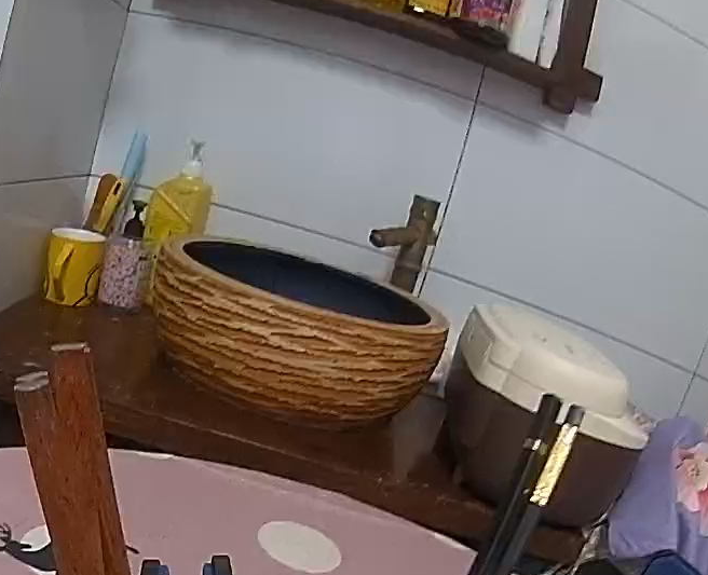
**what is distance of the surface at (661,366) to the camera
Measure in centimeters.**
119.7 centimeters.

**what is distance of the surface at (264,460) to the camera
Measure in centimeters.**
66.6 centimeters.

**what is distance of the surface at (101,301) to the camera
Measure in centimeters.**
95.7 centimeters.

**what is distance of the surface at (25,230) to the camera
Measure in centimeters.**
83.8 centimeters.

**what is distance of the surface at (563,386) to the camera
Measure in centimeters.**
65.9 centimeters.

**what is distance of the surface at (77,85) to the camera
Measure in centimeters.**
89.2 centimeters.

